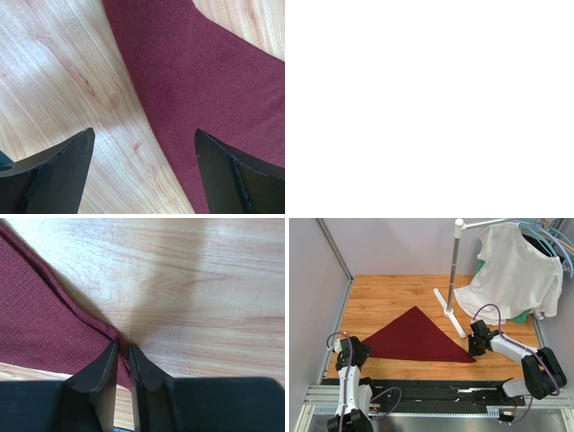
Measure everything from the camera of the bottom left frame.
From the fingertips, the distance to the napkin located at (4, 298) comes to ten centimetres.
